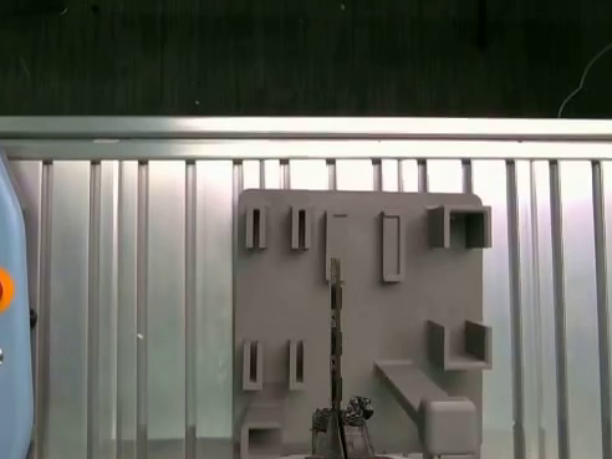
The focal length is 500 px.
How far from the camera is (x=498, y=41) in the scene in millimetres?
1280

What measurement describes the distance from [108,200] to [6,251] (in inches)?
3.31

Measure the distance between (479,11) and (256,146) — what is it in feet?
3.541

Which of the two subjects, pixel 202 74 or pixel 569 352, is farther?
pixel 202 74

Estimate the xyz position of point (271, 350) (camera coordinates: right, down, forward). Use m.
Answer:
(-0.028, 0.099, 0.406)

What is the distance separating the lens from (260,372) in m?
0.384

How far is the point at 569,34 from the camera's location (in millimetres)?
1298

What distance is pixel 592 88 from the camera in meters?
1.294

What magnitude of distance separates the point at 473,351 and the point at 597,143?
0.722ft

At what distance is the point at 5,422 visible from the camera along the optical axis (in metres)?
0.361

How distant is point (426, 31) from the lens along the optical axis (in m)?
1.266

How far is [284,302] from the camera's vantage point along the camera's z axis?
409 millimetres

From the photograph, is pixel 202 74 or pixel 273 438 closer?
pixel 273 438

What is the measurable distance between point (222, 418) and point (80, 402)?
0.116 meters

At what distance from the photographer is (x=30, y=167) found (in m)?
0.405

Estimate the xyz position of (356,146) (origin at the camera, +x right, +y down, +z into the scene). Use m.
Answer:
(0.043, -0.072, 0.425)

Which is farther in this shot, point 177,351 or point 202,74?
point 202,74
